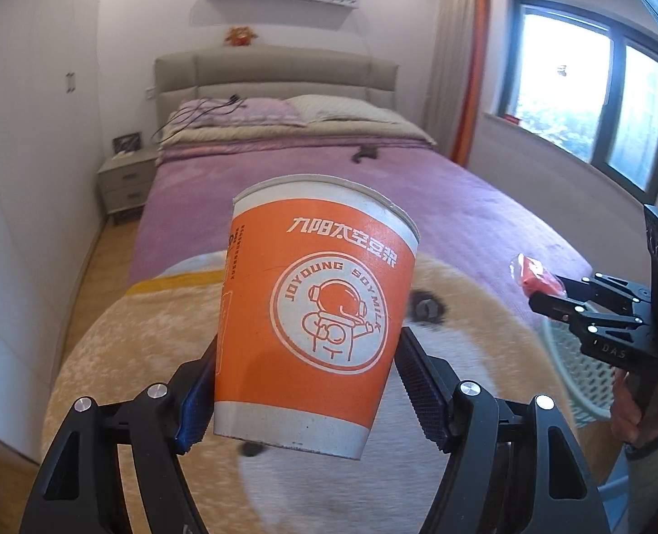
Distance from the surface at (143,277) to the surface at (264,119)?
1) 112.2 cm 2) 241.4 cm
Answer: 1) 112.2 cm
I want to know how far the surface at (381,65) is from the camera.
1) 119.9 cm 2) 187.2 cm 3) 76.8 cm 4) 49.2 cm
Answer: 2) 187.2 cm
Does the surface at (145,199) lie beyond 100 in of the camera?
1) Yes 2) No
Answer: 2) No
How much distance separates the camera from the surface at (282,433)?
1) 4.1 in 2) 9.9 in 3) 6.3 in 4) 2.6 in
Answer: 4) 2.6 in
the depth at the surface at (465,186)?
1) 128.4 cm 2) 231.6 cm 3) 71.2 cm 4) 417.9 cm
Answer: 1) 128.4 cm
